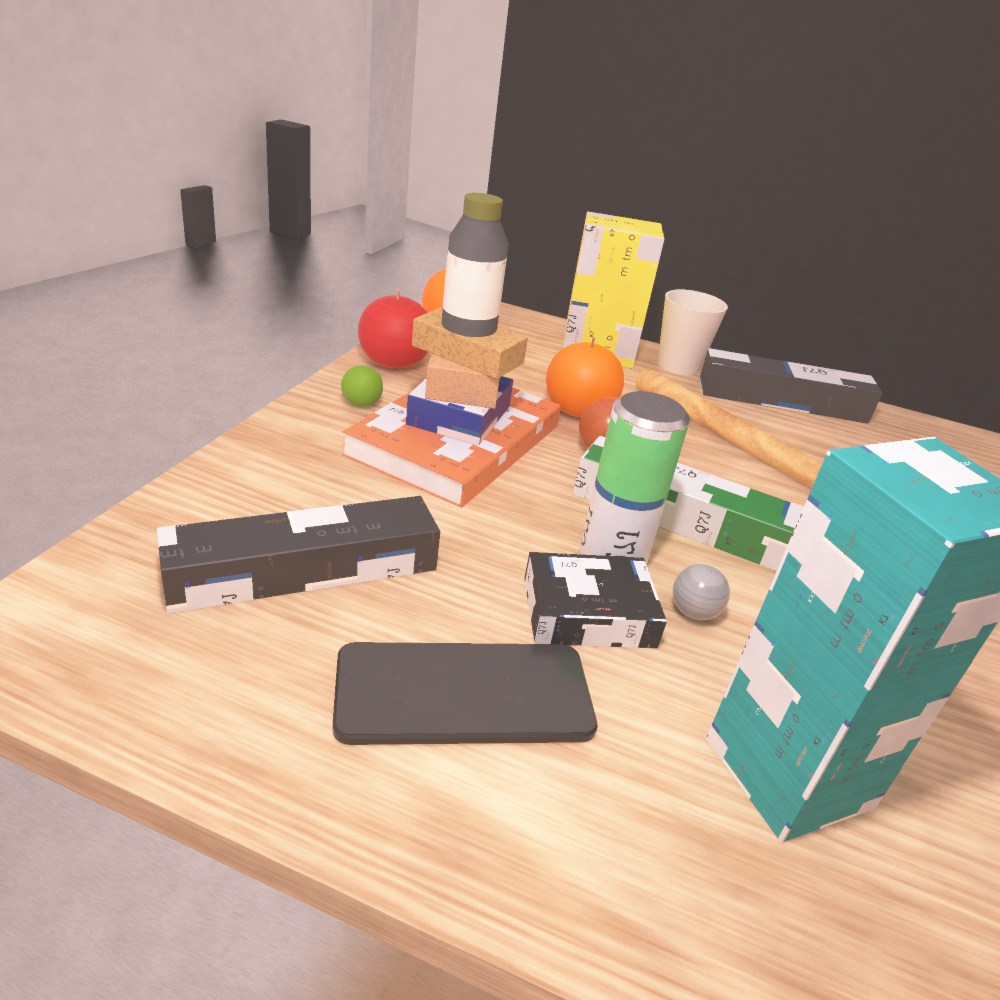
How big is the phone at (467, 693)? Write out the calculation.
Physical size ≈ 15.3 cm
Endpoints: (335, 693), (589, 693)
Size in pixels = 589 - 335 = 254 px
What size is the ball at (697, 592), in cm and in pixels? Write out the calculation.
Physical size ≈ 3.9 cm
Endpoints: (672, 592), (729, 592)
Size in pixels = 729 - 672 = 57 px
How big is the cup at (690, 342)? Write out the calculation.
Physical size ≈ 10.1 cm
Endpoints: (687, 374), (697, 291)
Size in pixels = sqrt((697 - 687)^2 + (374 - 291)^2) = 84 px
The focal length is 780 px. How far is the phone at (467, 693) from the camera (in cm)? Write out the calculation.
Depth = focal length * physical size / size in pixels = 780 * 15.3 / 254 = 47.0 cm
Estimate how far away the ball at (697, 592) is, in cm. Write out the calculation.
Depth = focal length * physical size / size in pixels = 780 * 3.9 / 57 = 53.4 cm
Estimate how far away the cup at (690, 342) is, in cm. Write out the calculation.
Depth = focal length * physical size / size in pixels = 780 * 10.1 / 84 = 93.8 cm
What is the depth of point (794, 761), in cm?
40.4
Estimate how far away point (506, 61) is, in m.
1.036
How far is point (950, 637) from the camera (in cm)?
35.5
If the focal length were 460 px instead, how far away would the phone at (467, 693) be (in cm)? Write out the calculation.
Depth = focal length * physical size / size in pixels = 460 * 15.3 / 254 = 27.7 cm
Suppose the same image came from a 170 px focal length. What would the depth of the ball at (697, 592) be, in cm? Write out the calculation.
Depth = focal length * physical size / size in pixels = 170 * 3.9 / 57 = 11.6 cm
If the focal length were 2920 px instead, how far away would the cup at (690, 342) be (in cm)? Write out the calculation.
Depth = focal length * physical size / size in pixels = 2920 * 10.1 / 84 = 351.1 cm
